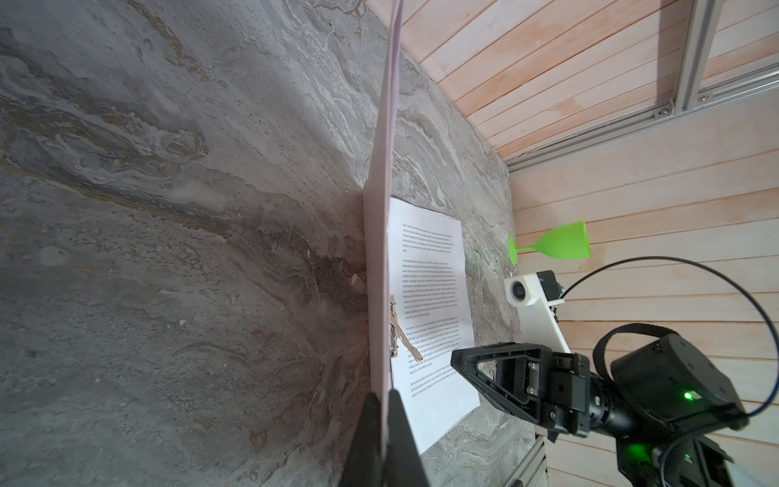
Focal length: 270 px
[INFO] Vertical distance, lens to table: 227 mm
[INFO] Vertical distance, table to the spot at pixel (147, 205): 0 mm
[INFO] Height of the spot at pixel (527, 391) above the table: 140 mm
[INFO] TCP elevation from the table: 157 mm
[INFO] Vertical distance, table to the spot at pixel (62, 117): 0 mm
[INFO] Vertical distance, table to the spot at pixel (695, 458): 250 mm
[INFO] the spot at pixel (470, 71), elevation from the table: 46 mm
